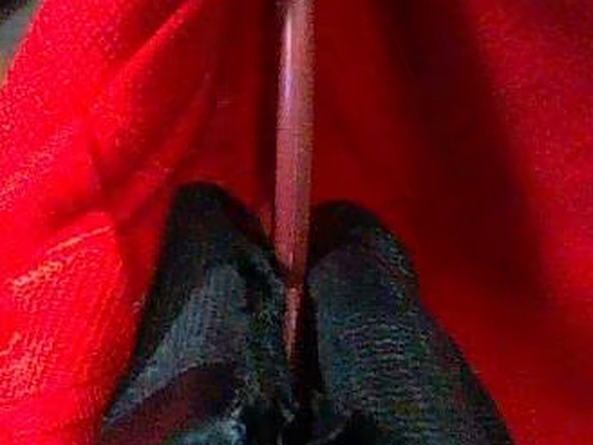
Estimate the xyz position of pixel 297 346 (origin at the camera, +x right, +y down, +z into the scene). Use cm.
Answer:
(0.0, 1.2, 7.4)

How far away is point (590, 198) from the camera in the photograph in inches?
3.95

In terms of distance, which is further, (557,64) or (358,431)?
(557,64)

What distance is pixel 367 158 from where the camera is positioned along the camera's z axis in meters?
0.115

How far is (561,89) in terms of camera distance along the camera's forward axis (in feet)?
0.318

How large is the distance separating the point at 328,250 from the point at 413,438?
0.090 ft

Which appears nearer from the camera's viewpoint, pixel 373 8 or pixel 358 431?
pixel 358 431

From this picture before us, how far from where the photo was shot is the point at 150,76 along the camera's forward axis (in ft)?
0.276

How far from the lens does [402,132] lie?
0.371 feet

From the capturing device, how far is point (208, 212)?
8.4 centimetres

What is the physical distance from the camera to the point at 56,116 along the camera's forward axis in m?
0.083

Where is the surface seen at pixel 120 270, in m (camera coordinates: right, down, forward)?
(-0.019, 0.005, 0.078)

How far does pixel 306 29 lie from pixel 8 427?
5.5 cm

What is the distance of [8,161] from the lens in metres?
0.083

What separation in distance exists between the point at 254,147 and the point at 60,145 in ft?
0.092

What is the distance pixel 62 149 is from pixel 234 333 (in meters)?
0.032

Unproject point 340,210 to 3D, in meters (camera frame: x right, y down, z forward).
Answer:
(0.005, -0.002, 0.093)

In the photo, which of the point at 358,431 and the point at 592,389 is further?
the point at 592,389

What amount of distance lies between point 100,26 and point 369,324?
0.149ft

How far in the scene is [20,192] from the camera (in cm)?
8.0

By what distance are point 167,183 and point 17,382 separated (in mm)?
29
